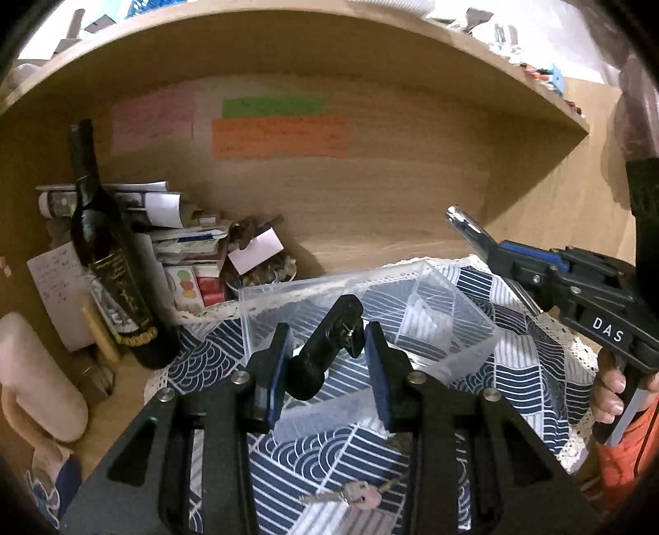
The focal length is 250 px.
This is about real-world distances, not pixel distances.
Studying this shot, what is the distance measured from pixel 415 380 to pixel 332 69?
349mm

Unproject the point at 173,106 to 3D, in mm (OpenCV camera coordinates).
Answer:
(-219, -224, 252)

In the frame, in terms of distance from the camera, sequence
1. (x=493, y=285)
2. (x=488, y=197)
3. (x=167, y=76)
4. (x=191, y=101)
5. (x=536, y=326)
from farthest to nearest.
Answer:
1. (x=488, y=197)
2. (x=493, y=285)
3. (x=536, y=326)
4. (x=191, y=101)
5. (x=167, y=76)

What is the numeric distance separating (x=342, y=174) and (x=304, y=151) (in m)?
0.069

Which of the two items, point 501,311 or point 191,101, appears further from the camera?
point 501,311

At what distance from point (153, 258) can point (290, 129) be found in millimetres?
249

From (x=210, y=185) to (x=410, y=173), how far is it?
325 millimetres

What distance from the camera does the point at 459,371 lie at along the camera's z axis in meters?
0.236

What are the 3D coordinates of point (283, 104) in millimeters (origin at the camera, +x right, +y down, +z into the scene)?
(-64, -226, 299)

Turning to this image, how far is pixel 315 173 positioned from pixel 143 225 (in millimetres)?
254

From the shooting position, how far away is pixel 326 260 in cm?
45.2

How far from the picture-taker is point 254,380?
81 millimetres

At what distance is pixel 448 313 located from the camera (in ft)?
1.014

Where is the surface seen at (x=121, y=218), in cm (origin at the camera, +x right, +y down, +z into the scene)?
(-20.3, -4.6, 18.2)

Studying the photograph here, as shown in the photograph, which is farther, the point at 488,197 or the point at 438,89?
the point at 488,197

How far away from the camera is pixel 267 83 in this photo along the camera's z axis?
27.5cm

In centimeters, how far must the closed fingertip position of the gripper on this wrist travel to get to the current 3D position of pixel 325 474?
15.4

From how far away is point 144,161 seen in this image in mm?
277

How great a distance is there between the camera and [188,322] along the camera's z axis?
291 millimetres

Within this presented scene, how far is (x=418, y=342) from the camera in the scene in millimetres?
310

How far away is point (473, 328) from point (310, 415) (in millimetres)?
214

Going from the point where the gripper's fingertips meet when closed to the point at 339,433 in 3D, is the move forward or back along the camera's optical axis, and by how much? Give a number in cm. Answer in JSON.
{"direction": "forward", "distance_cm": 7.3}

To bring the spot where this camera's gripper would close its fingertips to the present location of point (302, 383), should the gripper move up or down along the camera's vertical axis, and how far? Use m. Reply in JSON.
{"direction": "down", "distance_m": 0.019}

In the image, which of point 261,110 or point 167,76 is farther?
point 261,110

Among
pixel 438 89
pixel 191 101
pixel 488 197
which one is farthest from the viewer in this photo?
pixel 488 197

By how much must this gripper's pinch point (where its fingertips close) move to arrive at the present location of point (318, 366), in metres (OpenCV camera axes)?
(-0.005, 0.011, -0.021)

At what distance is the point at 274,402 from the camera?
0.076 metres
